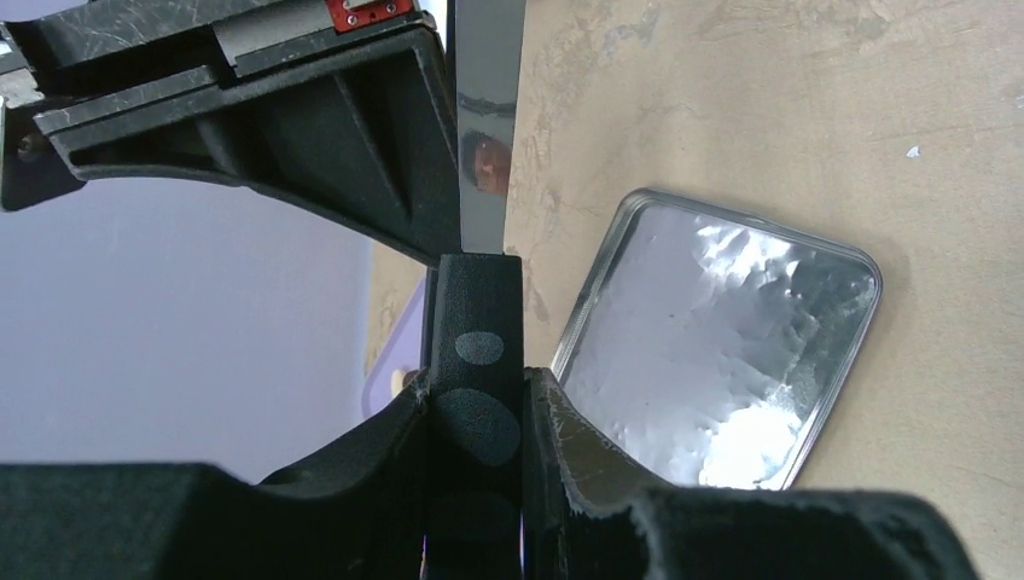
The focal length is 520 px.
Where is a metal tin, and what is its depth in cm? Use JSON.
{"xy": [727, 305], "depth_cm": 32.2}
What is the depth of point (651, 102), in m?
0.398
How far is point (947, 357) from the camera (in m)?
0.242
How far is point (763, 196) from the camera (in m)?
0.320
